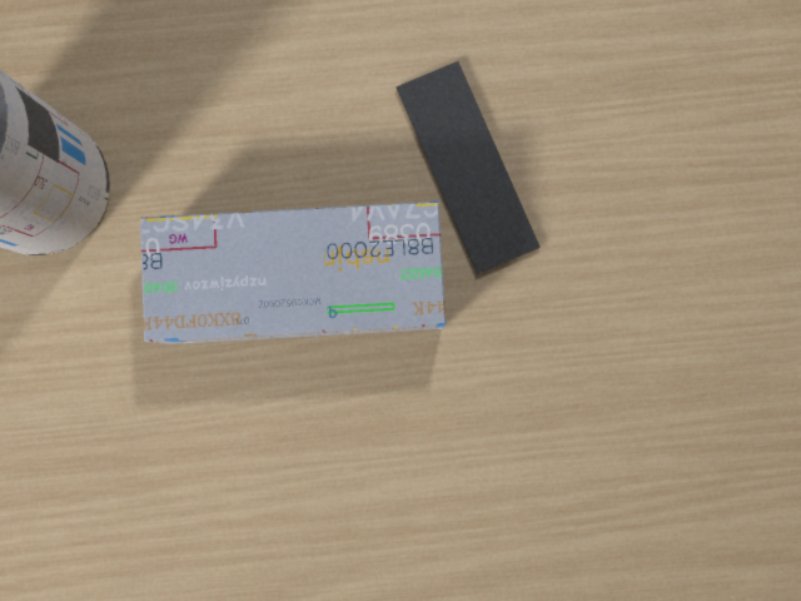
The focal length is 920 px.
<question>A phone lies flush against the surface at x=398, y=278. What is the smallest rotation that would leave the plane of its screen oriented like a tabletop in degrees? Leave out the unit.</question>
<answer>0</answer>
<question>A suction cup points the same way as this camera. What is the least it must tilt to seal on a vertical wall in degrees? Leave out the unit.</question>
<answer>86</answer>
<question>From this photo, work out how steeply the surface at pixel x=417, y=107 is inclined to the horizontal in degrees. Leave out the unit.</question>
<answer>0</answer>
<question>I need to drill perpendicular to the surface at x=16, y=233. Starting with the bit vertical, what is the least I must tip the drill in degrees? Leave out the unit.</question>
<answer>90</answer>
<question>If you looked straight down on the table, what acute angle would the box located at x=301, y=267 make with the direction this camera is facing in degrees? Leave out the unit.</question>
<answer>87</answer>
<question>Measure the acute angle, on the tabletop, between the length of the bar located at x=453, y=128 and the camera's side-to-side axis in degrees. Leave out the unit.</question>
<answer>67</answer>
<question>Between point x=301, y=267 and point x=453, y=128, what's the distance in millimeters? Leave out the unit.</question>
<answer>105</answer>
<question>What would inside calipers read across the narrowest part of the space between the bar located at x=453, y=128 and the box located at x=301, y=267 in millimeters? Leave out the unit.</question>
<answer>7</answer>
